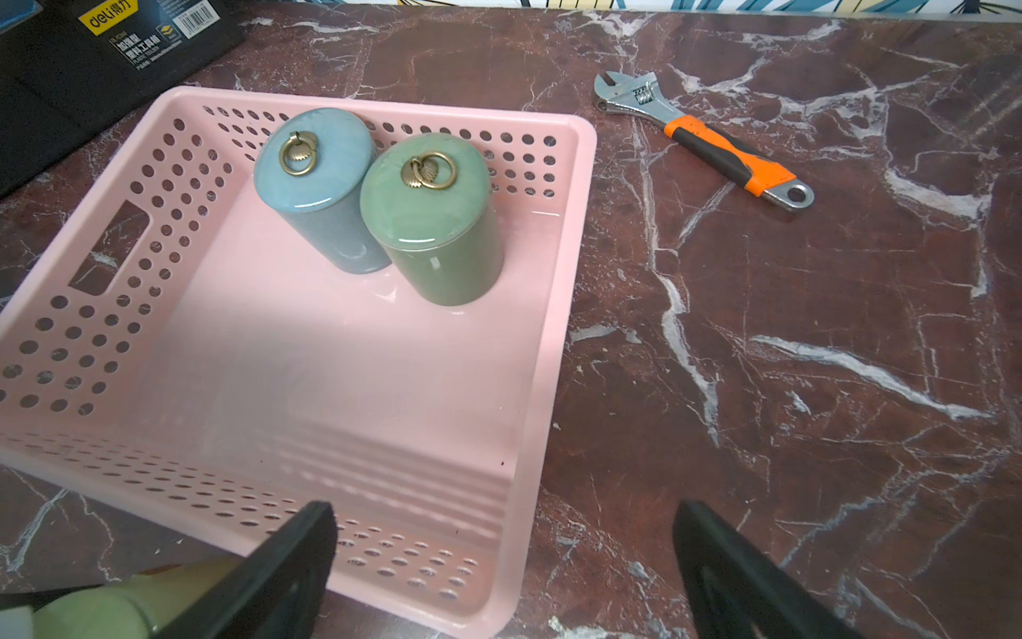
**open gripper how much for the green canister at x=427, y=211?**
Around 2.8 inches.

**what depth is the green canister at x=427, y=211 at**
Around 7.9 inches.

